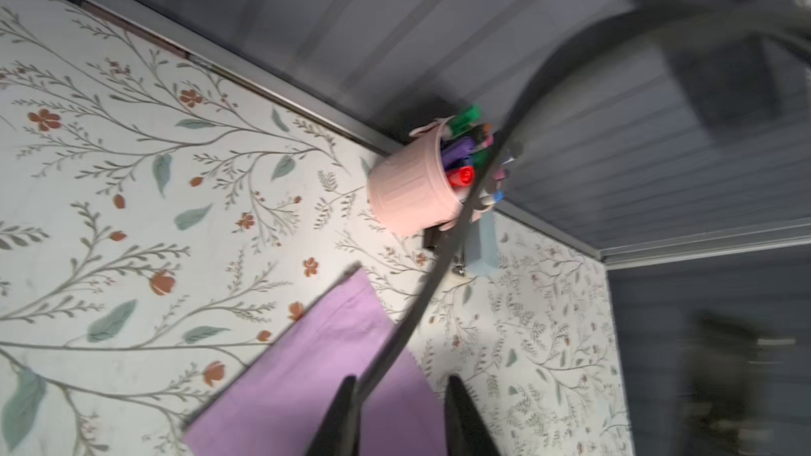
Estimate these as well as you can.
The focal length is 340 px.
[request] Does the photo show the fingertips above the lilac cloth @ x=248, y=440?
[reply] yes
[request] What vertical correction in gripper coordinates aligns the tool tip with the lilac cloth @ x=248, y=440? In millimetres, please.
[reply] down: 180 mm
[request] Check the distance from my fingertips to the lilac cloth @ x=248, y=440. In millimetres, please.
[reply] 233 mm
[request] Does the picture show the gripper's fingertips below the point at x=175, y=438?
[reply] no
